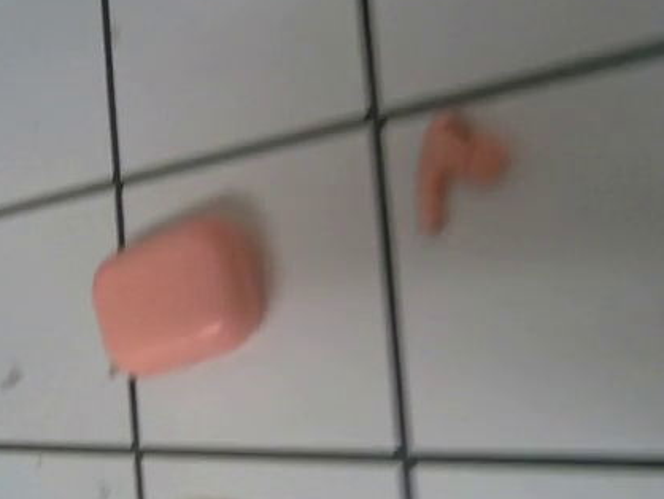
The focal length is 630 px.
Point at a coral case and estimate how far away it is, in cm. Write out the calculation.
Position in the image: (177, 296)
Opposite edges: (97, 318), (267, 264)
Apparent span = sqrt((267 - 97)**2 + (318 - 264)**2) = 178 px
True span ~ 6.1 cm
Depth = focal length * true span / apparent span = 630 * 6.1 / 178 = 21.6 cm
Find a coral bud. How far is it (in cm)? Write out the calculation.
Position in the image: (451, 170)
Opposite edges: (424, 230), (479, 126)
Apparent span = sqrt((479 - 424)**2 + (230 - 126)**2) = 118 px
True span ~ 3.1 cm
Depth = focal length * true span / apparent span = 630 * 3.1 / 118 = 16.6 cm
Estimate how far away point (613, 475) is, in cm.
15.6
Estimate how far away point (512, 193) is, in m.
0.167
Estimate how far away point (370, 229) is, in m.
0.187
